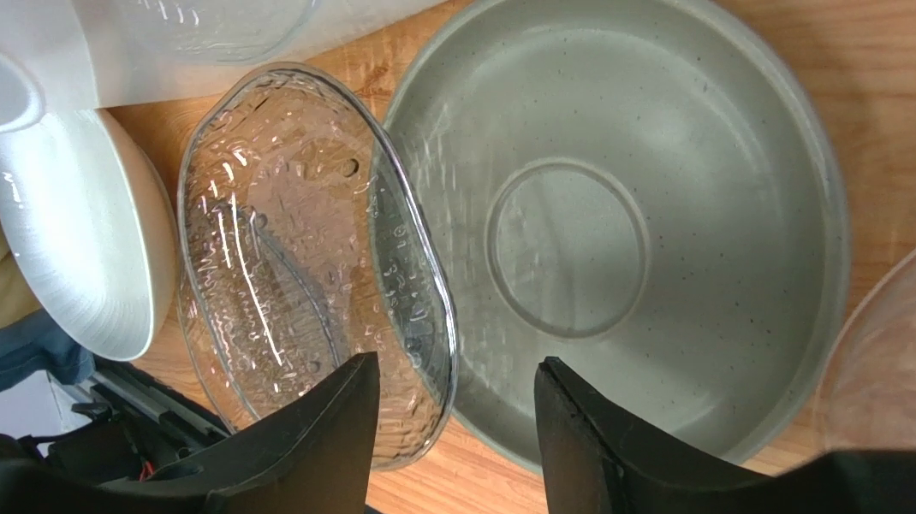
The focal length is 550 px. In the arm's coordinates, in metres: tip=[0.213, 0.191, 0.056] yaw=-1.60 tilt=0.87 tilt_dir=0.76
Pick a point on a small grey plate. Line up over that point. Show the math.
Small grey plate: pixel (636, 231)
Spot straight below the gripper: (544, 324)
Error right in the image: about 0.029 m
Error up in the image: about 0.034 m
Image right, in the arm's axes = (cos(yaw), sin(yaw)) = (cos(-1.60), sin(-1.60)) = (-0.029, -1.000)
Image up, in the arm's axes = (-sin(yaw), cos(yaw)) = (1.000, -0.029)
Move = error right * image right + error up * image up = 0.029 * (-0.029, -1.000) + 0.034 * (1.000, -0.029) = (0.033, -0.030) m
Target = tip + move = (0.213, 0.191) + (0.033, -0.030) = (0.246, 0.161) m
Distance to move = sqrt(0.033^2 + (-0.030)^2) = 0.045 m
Lined up to begin with (within 0.02 m)? 0.045 >= 0.02, so no
